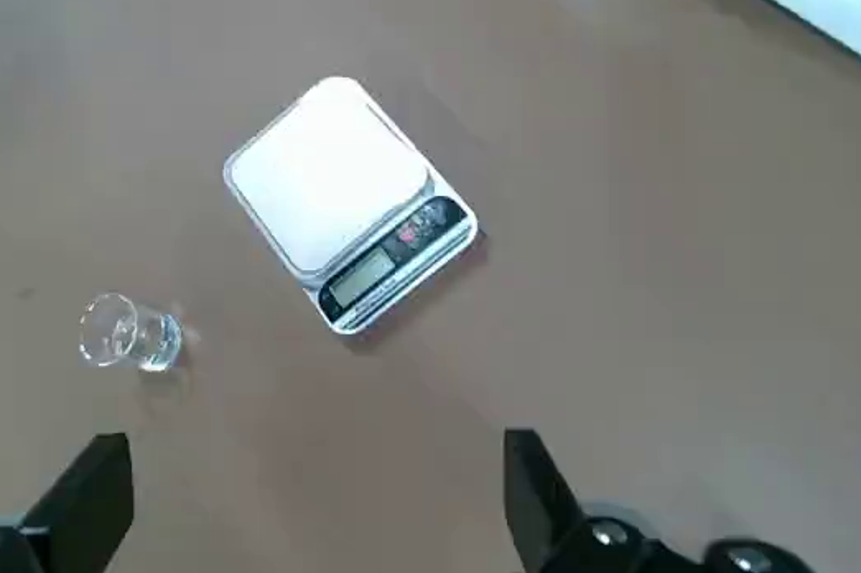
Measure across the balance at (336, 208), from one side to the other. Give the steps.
Real size ≈ 14.3 cm
Edge pixels: (279, 254), (414, 148)
Size in the image = √((414 - 279)² + (254 - 148)²) = 172 px
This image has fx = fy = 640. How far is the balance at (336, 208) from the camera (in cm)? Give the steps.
Depth = focal length × real size / size in the image = 640 × 14.3 / 172 = 53.2 cm
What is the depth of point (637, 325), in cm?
46.6
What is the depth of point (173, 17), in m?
0.72
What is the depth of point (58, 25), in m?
0.77
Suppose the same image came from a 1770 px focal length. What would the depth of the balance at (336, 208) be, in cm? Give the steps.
Depth = focal length × real size / size in the image = 1770 × 14.3 / 172 = 147.2 cm
